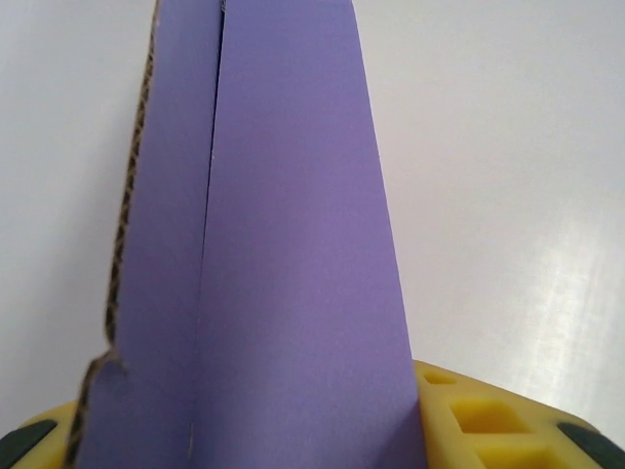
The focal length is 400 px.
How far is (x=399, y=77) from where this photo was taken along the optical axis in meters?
0.24

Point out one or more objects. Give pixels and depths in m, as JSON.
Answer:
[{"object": "box", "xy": [288, 240], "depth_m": 0.079}]

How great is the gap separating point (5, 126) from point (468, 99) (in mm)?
286

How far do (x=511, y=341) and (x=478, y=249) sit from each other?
4.5cm

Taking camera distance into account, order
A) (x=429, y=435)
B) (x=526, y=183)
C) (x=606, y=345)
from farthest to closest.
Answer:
(x=526, y=183)
(x=606, y=345)
(x=429, y=435)

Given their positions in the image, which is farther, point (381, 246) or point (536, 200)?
point (536, 200)

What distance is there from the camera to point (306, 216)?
0.08 m

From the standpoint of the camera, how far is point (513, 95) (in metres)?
0.23

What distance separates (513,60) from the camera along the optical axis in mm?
236

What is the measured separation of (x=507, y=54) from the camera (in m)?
0.24

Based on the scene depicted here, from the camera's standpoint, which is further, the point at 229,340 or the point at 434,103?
the point at 434,103

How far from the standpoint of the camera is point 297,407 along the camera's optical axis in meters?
0.07

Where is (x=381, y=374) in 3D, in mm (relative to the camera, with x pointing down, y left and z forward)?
(24, -12, 69)

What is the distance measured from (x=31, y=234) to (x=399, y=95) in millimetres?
228

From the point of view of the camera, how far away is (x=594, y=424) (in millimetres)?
176

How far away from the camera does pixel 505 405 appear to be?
0.07 m

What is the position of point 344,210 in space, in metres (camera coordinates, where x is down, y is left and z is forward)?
(-0.005, -0.007, 0.084)

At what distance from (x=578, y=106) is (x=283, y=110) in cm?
20.5
